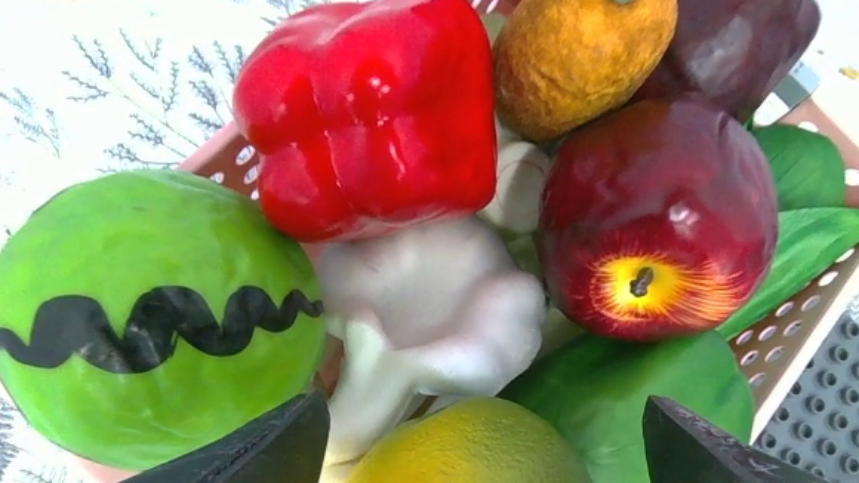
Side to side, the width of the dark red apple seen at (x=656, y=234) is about 7.2 centimetres.
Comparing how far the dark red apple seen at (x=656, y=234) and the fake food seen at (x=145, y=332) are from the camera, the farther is the dark red apple.
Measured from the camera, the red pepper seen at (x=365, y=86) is 14.3 centimetres away.
